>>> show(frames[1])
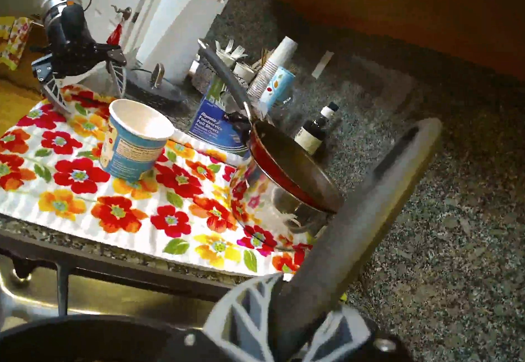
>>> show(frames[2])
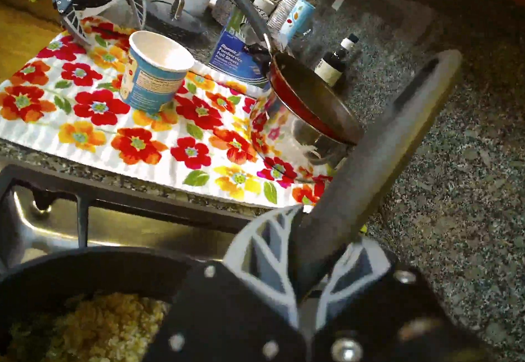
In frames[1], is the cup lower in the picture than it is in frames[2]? yes
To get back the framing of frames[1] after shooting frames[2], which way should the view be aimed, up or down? up
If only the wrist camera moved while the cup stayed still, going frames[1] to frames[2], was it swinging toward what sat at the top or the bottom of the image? the bottom
